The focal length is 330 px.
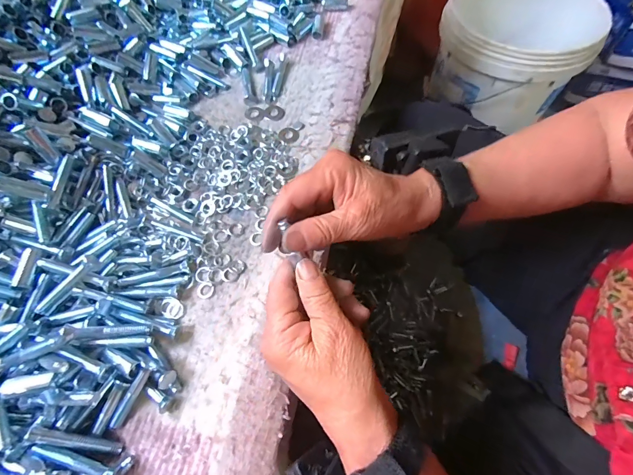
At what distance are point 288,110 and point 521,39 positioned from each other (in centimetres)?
64.6

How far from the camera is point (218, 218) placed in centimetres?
31.6

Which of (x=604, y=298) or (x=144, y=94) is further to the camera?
(x=144, y=94)

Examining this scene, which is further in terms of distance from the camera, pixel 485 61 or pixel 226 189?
pixel 485 61

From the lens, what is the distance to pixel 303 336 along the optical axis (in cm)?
20.7

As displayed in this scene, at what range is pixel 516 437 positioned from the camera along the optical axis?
0.302m

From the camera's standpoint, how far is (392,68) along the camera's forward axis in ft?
3.362

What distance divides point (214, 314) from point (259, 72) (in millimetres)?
293

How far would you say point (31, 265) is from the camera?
0.260m

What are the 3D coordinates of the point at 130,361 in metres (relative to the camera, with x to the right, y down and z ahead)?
(-0.137, 0.091, 0.243)

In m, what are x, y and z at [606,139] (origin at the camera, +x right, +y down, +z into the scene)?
(0.227, -0.077, 0.259)

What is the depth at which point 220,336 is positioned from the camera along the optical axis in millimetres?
266

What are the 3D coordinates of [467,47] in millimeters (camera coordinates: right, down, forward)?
(290, -366, 636)

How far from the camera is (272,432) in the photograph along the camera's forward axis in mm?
235

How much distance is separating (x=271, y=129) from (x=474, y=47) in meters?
0.500

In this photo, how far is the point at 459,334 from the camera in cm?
72.8

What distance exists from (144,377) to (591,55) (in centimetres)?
84.4

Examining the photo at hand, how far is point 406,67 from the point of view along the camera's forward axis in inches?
39.78

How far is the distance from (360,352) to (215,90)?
1.119ft

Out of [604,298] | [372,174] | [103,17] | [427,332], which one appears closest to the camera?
[372,174]

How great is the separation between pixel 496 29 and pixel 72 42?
2.557 ft

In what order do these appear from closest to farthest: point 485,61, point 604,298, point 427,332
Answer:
point 604,298 < point 485,61 < point 427,332

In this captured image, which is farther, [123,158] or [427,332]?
[427,332]
